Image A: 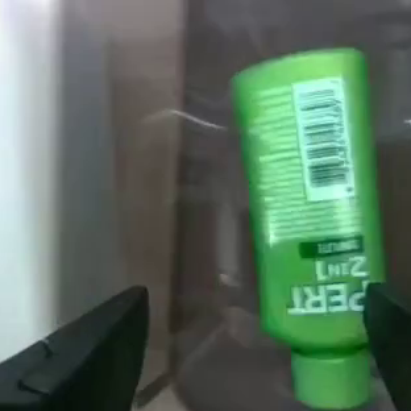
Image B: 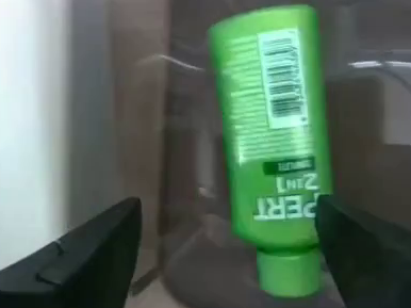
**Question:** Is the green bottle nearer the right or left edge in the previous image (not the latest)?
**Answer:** right

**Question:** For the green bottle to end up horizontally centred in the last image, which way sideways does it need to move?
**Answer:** left

